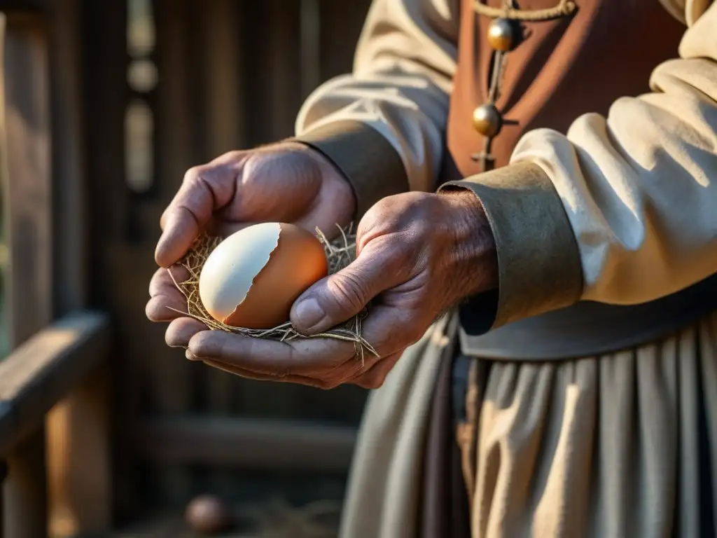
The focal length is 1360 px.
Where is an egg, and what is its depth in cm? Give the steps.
Location: (261, 274)
Edges: (205, 305), (320, 242)
Span in pixels = √((320 − 205)² + (305 − 242)²) = 131 px
Real span ≈ 6.5 cm
Depth = focal length × real span ÷ span in pixels = 1360 × 6.5 ÷ 131 = 67.5 cm
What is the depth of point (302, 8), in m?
1.19
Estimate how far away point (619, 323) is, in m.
0.69
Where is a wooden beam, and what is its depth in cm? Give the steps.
Location: (247, 443)
Edges: (136, 437), (353, 450)
Span in pixels = √((353 − 136)² + (450 − 437)²) = 217 px
Real span ≈ 19.7 cm
Depth = focal length × real span ÷ span in pixels = 1360 × 19.7 ÷ 217 = 123.5 cm
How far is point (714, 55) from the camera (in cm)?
63.5
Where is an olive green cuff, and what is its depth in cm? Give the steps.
Location: (527, 241)
Edges: (505, 167), (547, 311)
Span in pixels = √((547 − 505)² + (311 − 167)²) = 150 px
Real span ≈ 7.0 cm
Depth = focal length × real span ÷ span in pixels = 1360 × 7.0 ÷ 150 = 63.5 cm
